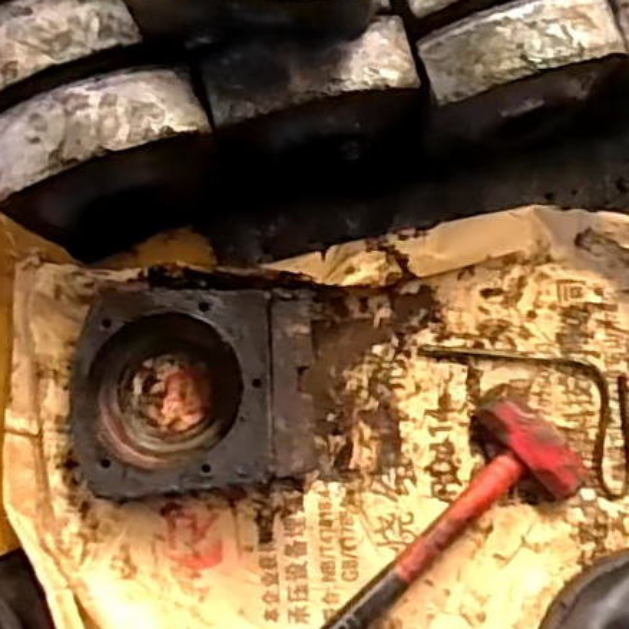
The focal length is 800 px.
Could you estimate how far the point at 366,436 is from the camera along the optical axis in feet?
2.392

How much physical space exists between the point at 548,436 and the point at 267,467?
0.801 ft

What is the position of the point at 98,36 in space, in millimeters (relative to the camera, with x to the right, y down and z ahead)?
(-155, -204, 590)

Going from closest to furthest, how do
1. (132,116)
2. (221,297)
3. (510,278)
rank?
(132,116)
(221,297)
(510,278)

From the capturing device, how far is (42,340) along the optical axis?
72.8cm

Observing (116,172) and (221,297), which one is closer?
(116,172)

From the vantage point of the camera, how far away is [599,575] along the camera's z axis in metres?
0.693

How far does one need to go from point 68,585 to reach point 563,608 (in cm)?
41.2

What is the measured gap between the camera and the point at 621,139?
0.756 metres

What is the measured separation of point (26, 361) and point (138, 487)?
164 millimetres

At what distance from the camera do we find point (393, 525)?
0.720m

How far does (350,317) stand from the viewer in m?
0.743

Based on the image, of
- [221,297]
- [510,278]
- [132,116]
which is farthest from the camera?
[510,278]

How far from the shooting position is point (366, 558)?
2.360 feet

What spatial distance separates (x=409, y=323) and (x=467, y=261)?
0.079m

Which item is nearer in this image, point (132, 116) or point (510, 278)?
point (132, 116)

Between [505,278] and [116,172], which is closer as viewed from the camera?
[116,172]

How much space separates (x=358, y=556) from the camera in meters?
0.720

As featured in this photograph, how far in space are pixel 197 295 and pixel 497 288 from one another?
0.275 meters

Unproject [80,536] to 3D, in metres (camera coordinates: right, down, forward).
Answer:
(-0.184, 0.177, 0.693)

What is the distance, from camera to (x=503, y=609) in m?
0.709

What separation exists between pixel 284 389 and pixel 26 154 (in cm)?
26.2

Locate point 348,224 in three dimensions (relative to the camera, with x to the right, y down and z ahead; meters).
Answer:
(0.034, -0.087, 0.756)
